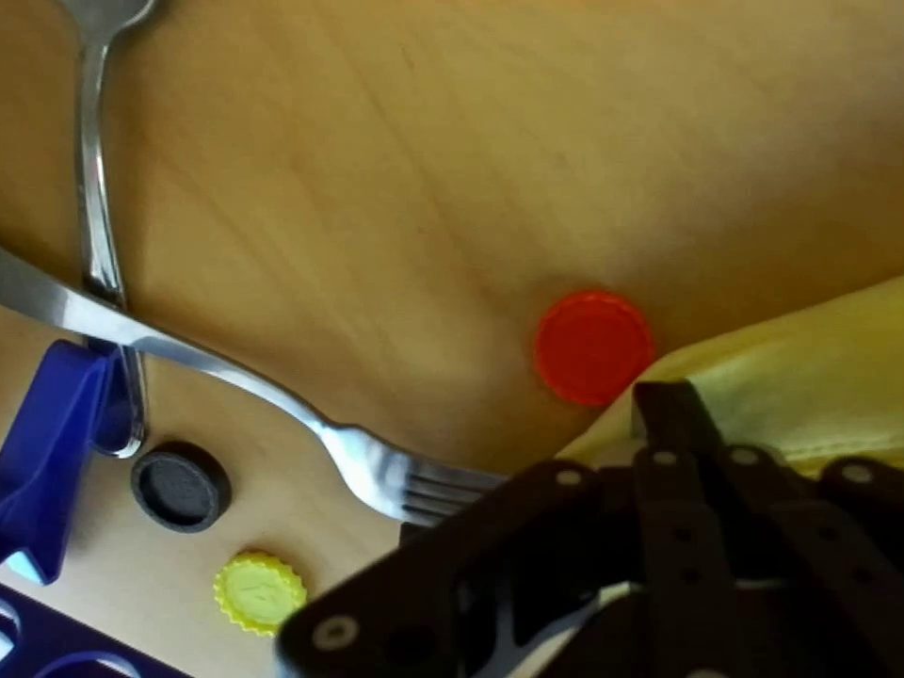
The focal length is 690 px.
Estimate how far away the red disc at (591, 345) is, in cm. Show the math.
Actual size ~ 3.1 cm
Edge pixels: (550, 387), (631, 306)
Size in the image = sqrt((631 - 550)**2 + (387 - 306)**2) = 115 px
Distance from the camera = focal length * actual size / size in the image = 690 * 3.1 / 115 = 18.6 cm
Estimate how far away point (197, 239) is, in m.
0.20
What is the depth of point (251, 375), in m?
0.21
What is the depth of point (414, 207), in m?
0.18
